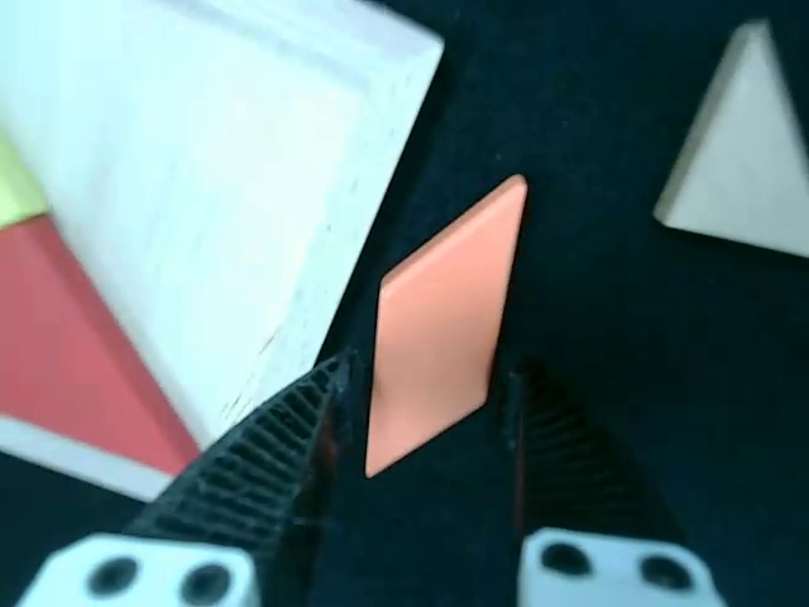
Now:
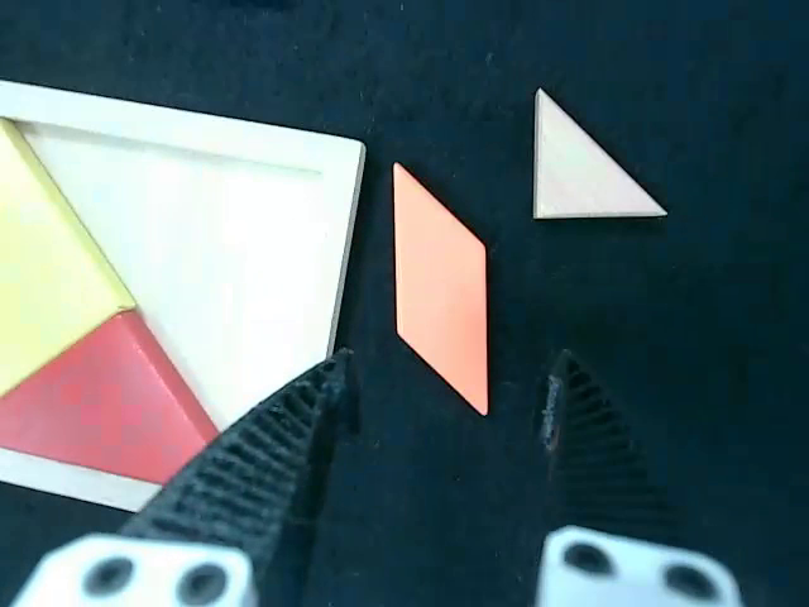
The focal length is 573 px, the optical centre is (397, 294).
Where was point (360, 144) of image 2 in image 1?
[439, 41]
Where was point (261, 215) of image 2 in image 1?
[258, 116]
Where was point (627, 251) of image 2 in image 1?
[754, 283]
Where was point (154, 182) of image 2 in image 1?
[85, 17]
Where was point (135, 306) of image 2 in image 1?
[49, 212]
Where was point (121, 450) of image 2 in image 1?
[27, 393]
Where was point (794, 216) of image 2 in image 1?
out of view
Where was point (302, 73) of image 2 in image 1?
out of view
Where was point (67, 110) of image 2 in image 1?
out of view
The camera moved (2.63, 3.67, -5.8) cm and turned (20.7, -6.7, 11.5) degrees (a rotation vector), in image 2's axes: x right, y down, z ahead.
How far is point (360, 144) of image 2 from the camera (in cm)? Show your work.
Same point in image 1: (439, 41)
Lens distortion: small
With the camera's turn undone = (439, 41) rotated by (-20.7, 6.7, -11.5) degrees = (473, 251)
Shift in x = 473 - 360 = 113 px
Pixels from centre = 473 - 397 = 76 px
Depth = (focal length * move right - pixels from centre * move ahead) / shift = (573 * 2.63 - 76 * (-5.8)) / 113 = (1506.99 - (-440.8)) / 113 = 1947.79 / 113 = 17.2 cm
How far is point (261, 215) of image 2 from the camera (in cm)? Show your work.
Same point in image 1: (258, 116)
Lens distortion: small
With the camera's turn undone = (258, 116) rotated by (-20.7, 6.7, -11.5) degrees = (321, 352)
Shift in y = 352 - 215 = 137 px
Pixels from centre = 352 - 294 = 58 px
Depth = (focal length * move down - pixels from centre * move ahead) / shift = (573 * 3.67 - 58 * (-5.8)) / 137 = (2102.91 - (-336.4)) / 137 = 2439.31 / 137 = 17.8 cm
